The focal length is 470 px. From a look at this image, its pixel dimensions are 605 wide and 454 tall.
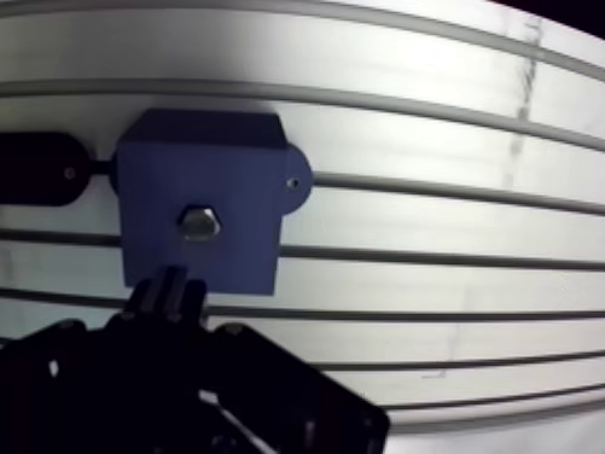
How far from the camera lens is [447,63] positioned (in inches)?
9.91

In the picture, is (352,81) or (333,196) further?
(333,196)

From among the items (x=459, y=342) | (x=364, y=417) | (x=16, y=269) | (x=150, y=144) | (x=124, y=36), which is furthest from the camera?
(x=459, y=342)

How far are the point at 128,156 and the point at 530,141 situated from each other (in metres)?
0.246

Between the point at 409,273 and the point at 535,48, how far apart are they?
17.6 centimetres

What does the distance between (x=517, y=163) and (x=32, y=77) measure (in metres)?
0.309

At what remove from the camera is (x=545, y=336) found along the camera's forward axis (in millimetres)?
362

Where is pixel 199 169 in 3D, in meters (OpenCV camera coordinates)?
(-0.044, -0.025, 0.194)

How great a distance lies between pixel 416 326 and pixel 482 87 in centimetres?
17.9

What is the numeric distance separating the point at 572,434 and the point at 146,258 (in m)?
0.499

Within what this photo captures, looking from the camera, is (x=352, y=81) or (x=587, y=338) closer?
(x=352, y=81)

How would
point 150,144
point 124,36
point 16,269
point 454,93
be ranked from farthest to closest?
point 16,269
point 454,93
point 124,36
point 150,144

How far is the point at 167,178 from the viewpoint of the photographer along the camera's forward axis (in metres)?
0.194

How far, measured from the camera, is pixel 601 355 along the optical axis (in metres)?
0.391

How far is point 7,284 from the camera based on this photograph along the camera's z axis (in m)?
0.285

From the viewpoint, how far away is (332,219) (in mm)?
289

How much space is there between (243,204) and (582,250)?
282mm

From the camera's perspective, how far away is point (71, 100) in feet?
0.777

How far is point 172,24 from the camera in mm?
227

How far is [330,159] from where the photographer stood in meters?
0.271

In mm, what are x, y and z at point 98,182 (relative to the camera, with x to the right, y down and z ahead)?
(-123, -28, 261)

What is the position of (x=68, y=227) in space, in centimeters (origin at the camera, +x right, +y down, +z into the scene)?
(-15.0, 0.0, 27.1)
